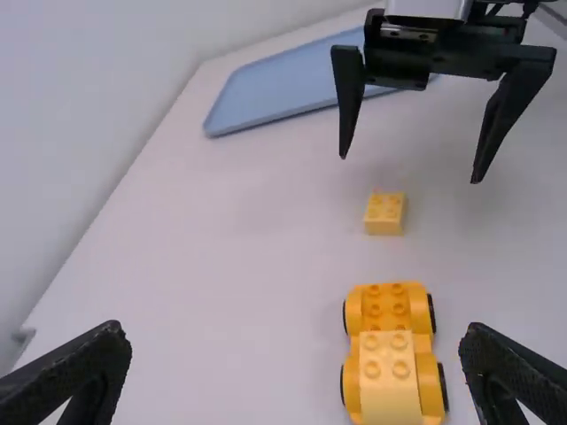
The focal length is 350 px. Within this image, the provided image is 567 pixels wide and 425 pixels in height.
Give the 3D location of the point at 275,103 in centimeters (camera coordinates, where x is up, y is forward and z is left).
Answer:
(18.7, 57.4, 2.5)

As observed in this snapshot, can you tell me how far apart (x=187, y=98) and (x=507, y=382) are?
2.592 ft

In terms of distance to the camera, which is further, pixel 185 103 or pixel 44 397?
pixel 185 103

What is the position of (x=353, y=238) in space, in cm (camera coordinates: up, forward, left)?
(-2.1, 32.4, -5.9)

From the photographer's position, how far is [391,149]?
0.40 metres

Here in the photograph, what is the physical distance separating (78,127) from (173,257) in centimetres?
31.7

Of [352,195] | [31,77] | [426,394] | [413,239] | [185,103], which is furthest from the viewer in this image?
[185,103]

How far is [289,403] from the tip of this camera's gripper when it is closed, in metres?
0.17

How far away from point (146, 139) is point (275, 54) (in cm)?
31.8

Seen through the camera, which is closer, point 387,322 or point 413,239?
point 387,322

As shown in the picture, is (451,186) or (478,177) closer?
(478,177)

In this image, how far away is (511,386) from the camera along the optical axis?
7.4cm

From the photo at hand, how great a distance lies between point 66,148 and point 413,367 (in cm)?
55.7

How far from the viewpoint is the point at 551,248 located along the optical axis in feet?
0.83

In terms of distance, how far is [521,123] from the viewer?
14.06 inches

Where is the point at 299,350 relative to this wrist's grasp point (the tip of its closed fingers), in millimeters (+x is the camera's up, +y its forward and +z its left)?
(-68, 169, -5)

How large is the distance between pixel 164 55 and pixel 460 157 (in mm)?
710

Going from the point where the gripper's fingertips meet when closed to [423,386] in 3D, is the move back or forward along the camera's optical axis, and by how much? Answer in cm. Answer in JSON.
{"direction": "forward", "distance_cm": 9.3}

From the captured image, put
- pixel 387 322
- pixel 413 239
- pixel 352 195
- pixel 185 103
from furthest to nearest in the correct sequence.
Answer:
pixel 185 103 > pixel 352 195 > pixel 413 239 > pixel 387 322

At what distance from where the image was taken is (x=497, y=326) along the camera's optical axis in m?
0.23

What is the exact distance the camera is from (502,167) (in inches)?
12.74

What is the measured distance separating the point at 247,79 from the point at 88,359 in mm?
693

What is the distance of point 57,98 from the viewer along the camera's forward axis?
51.7cm

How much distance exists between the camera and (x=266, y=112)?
22.01 inches

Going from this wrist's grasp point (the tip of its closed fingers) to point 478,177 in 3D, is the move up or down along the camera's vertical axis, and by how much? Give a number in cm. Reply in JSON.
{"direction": "up", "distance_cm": 6.1}

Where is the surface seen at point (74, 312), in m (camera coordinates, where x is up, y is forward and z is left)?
(-0.108, 0.381, 0.241)

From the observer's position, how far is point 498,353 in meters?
0.08
